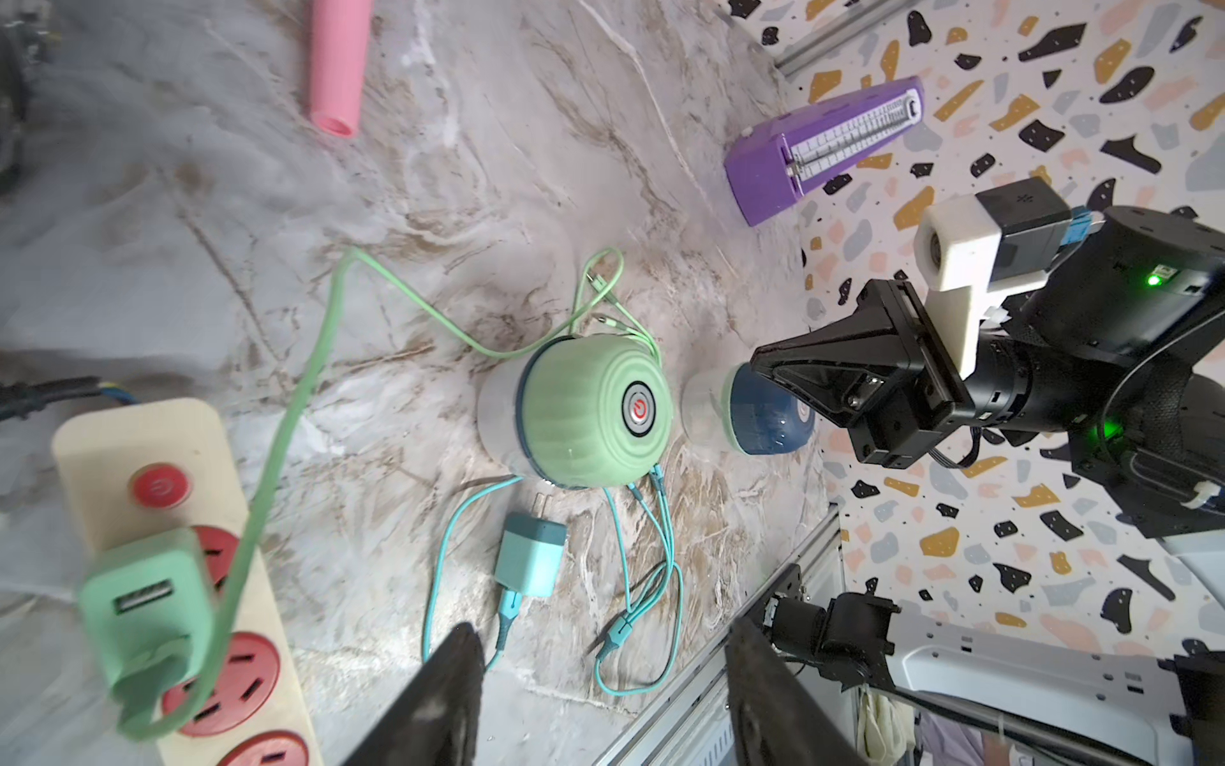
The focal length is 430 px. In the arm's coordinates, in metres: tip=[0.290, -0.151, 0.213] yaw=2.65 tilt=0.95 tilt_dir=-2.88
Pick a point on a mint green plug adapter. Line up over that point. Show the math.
Mint green plug adapter: at (147, 604)
Where the gripper would land: (342, 530)
Gap right in the picture ≈ -0.073 m
Gap up in the picture ≈ -0.004 m
Picture right, in the arm's axes = (cos(yaw), sin(yaw)) = (cos(2.65), sin(2.65)) = (-0.882, 0.472)
Picture up, in the arm's axes = (-sin(yaw), cos(yaw)) = (-0.472, -0.882)
Move = gap right × picture right + gap up × picture up = -0.073 × (-0.882, 0.472) + (-0.004) × (-0.472, -0.882) = (0.066, -0.031) m
Goal = tip + move = (0.290, -0.151) + (0.066, -0.031) = (0.356, -0.182) m
Length of the move = √(0.066² + (-0.031)²) = 0.073 m
Already lined up (within 0.02 m)? 0.073 ≥ 0.02, so no
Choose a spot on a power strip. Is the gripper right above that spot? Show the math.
Power strip: at (108, 445)
Where the gripper would land: (342, 530)
Gap right in the picture ≈ -0.087 m
Gap up in the picture ≈ 0.043 m
Picture right, in the arm's axes = (cos(yaw), sin(yaw)) = (cos(2.65), sin(2.65)) = (-0.882, 0.472)
Picture up, in the arm's axes = (-sin(yaw), cos(yaw)) = (-0.472, -0.882)
Move = gap right × picture right + gap up × picture up = -0.087 × (-0.882, 0.472) + 0.043 × (-0.472, -0.882) = (0.056, -0.079) m
Goal = tip + move = (0.290, -0.151) + (0.056, -0.079) = (0.346, -0.230) m
Length of the move = √(0.056² + (-0.079)²) = 0.097 m
Lined up (within 0.02 m)? 0.097 ≥ 0.02, so no
